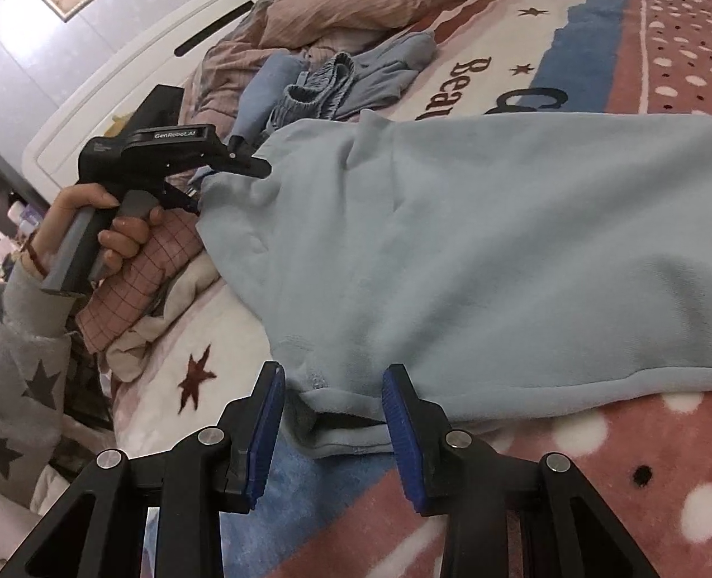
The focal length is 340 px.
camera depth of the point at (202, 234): 271 millimetres
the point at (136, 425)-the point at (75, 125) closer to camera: the point at (136, 425)
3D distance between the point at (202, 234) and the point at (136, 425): 178 millimetres
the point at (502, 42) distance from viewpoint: 308 millimetres
